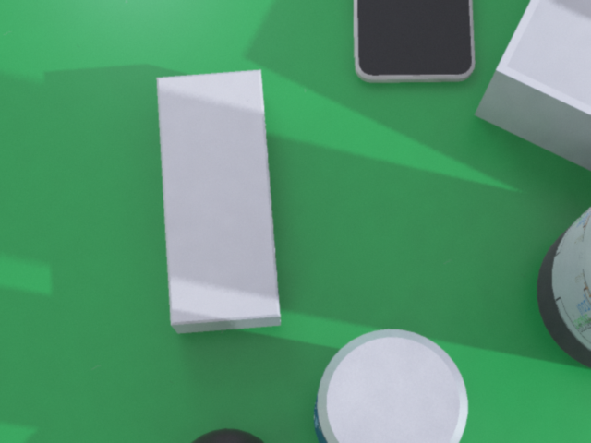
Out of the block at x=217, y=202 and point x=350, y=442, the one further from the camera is the block at x=217, y=202.
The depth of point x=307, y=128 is 66.3 cm.
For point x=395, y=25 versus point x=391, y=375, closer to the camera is point x=391, y=375.
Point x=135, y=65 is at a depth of 67.1 cm.
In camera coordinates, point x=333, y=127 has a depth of 66.3 cm.
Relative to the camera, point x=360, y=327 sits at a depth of 63.9 cm.
